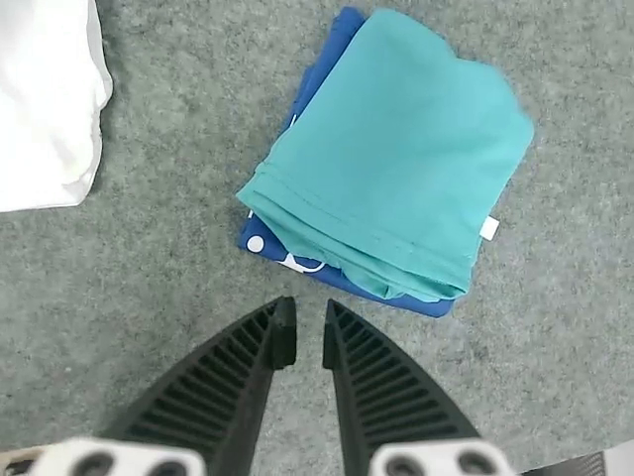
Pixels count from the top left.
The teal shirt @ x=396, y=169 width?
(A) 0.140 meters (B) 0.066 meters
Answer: (A)
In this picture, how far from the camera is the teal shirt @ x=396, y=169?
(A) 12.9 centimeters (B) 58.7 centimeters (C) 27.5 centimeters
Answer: (C)
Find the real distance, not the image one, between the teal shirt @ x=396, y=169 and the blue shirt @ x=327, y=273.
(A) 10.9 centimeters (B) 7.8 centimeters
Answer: (B)
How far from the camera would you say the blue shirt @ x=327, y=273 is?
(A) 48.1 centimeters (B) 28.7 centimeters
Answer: (B)
